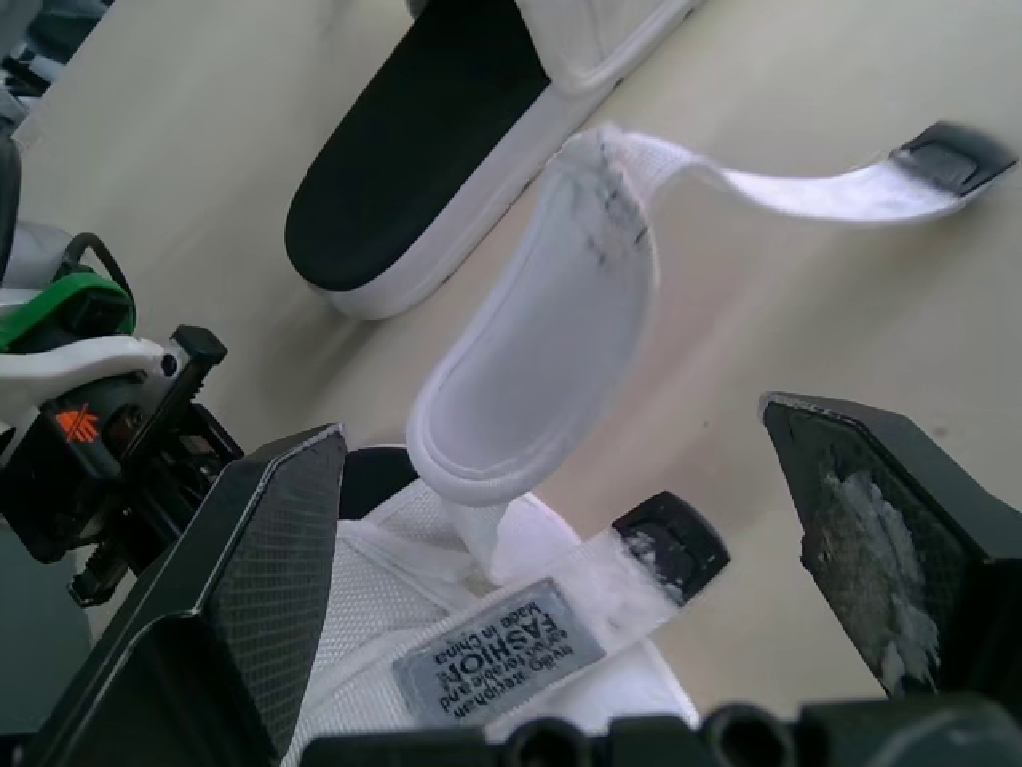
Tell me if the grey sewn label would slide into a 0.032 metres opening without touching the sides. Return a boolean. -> true
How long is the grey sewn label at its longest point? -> 0.041 metres
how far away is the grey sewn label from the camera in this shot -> 0.131 metres
